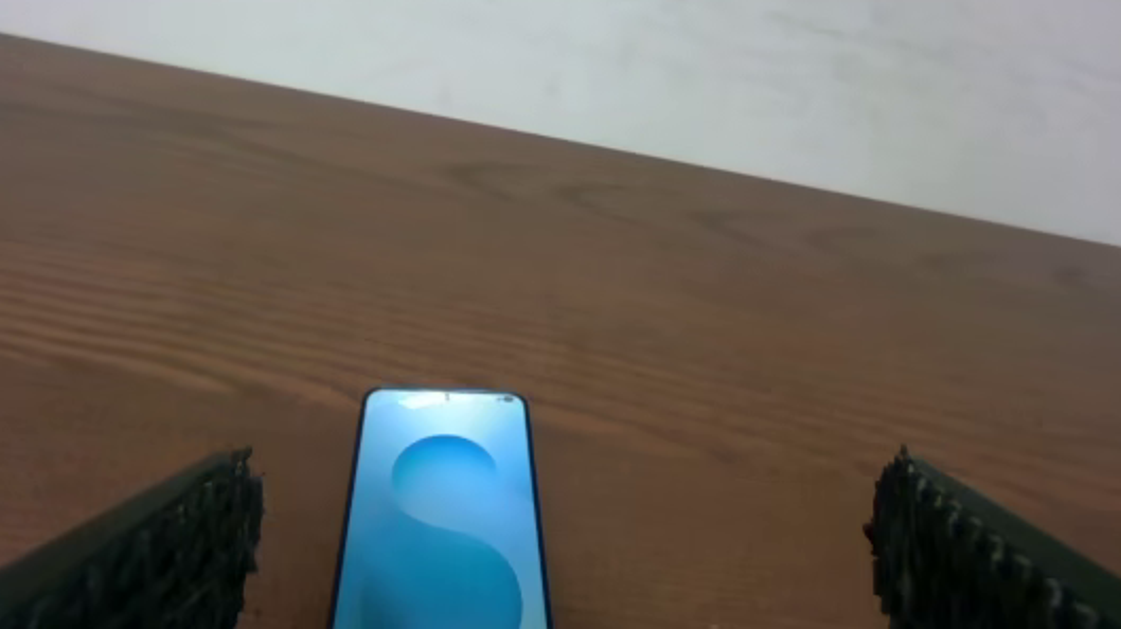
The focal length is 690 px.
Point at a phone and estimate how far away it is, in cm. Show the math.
Location: (443, 543)
Edges: (348, 508), (537, 508)
Size in pixels = 537 - 348 = 189 px
True size ≈ 7.3 cm
Distance = focal length × true size / size in pixels = 690 × 7.3 / 189 = 26.7 cm
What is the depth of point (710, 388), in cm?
37.6
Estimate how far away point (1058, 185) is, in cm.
64.5
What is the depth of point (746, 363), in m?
0.400
